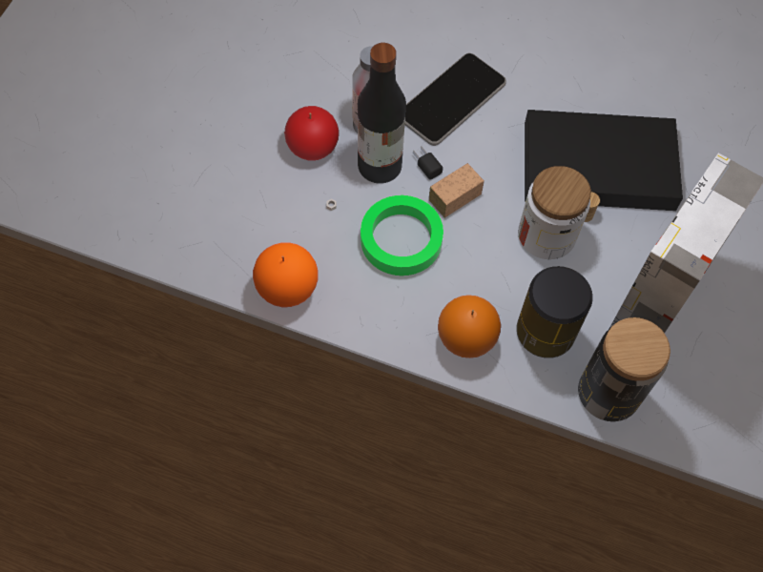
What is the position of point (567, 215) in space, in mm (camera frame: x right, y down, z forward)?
(221, -84, 1185)

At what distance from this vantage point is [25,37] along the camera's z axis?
1.432 metres

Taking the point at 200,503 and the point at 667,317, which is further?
the point at 200,503

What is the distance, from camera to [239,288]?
1257mm

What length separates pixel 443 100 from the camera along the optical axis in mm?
1385

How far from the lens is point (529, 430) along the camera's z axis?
198.4cm

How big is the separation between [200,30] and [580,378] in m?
0.741

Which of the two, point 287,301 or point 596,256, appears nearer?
point 287,301

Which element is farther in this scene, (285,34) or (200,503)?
(200,503)

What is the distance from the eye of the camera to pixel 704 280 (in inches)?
50.16

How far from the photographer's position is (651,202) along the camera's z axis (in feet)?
4.279

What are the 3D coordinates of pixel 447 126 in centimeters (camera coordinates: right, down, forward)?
(9.1, -22.0, 136.5)

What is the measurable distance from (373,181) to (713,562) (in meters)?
1.069

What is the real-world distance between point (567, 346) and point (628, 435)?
0.126 metres

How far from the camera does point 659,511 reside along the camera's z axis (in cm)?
191.5

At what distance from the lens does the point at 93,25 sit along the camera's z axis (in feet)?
4.738

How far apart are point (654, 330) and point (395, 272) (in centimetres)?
34.0
